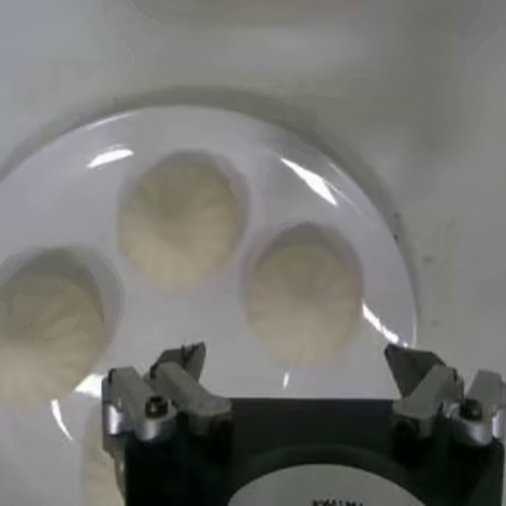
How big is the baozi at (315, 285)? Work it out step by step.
True size ≈ 9.0 cm
Edge pixels: (261, 340), (351, 249)
Size in pixels = sqrt((351 - 261)^2 + (340 - 249)^2) = 128 px
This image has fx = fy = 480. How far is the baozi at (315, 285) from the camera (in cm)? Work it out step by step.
Distance from the camera = focal length * true size / size in pixels = 480 * 9.0 / 128 = 33.8 cm
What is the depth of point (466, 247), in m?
0.363
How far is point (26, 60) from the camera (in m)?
0.334
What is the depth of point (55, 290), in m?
0.301
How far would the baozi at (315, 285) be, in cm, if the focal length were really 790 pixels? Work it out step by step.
Distance from the camera = focal length * true size / size in pixels = 790 * 9.0 / 128 = 55.5 cm
